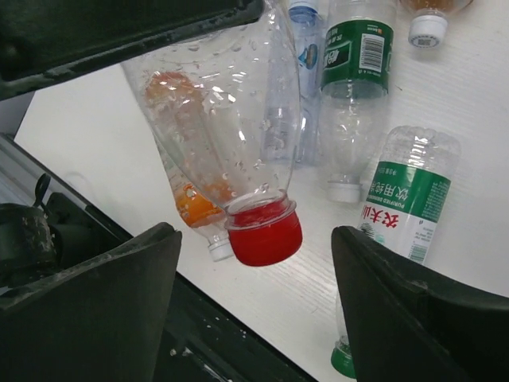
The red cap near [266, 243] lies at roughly 12 centimetres from the camera.
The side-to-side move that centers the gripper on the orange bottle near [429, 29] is 15 centimetres right.
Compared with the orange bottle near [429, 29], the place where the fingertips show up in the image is lower.
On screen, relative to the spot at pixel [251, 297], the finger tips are higher.
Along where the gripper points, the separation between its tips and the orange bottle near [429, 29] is 22 centimetres.
